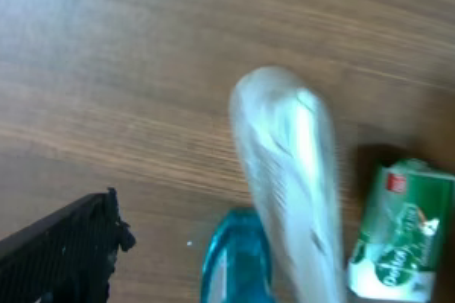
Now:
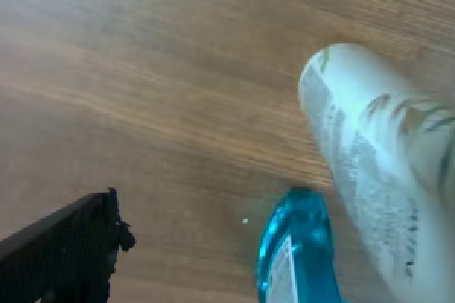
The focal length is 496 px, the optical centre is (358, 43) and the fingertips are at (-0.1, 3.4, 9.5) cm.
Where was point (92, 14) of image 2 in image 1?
[38, 55]
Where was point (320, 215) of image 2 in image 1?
[257, 230]
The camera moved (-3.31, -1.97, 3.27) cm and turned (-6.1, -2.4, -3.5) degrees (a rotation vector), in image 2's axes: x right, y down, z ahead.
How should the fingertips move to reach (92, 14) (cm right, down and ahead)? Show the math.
In image 1: (38, 55)
Lens distortion: small
Without the rotation = (38, 55) rotated by (6.1, 2.4, 3.5) degrees = (67, -16)
Disparity in y = -16 - 14 = -30 px
Pixels from centre = -16 - 43 = -59 px
Depth = (focal length * move down - pixels from centre * move ahead) / disparity = (496 * (-1.97) - (-59) * 3.27) / (-30) = (-977.12 - (-192.93)) / (-30) = -784.19 / (-30) = 26.1 cm
Right of the camera: about -14.2 cm
Down from the camera: about -1.6 cm
Offset = (right, down, depth) - fingertips = (-14.2, -1.6, 26.1) - (-0.1, 3.4, 9.5) = (-14.1, -5.0, 16.6) cm
Between the fingers? no
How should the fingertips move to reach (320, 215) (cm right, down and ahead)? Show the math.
In image 1: (257, 230)
Lens distortion: small
Without the rotation = (257, 230) rotated by (6.1, 2.4, 3.5) degrees = (272, 165)
Disparity in y = 165 - 215 = -50 px
Pixels from centre = 165 - 43 = 122 px
Depth = (focal length * move down - pixels from centre * move ahead) / disparity = (496 * (-1.97) - 122 * 3.27) / (-50) = (-977.12 - 398.94) / (-50) = -1376.06 / (-50) = 27.5 cm
Right of the camera = (x - centre x) * depth / focal length = (320 - 358) * 27.5 / 496 = -2.1 cm
Down from the camera = (y - centre y) * depth / focal length = (215 - 43) * 27.5 / 496 = 9.5 cm
Offset = (right, down, depth) - fingertips = (-2.1, 9.5, 27.5) - (-0.1, 3.4, 9.5) = (-2.0, 6.1, 18.0) cm
Between the fingers? no
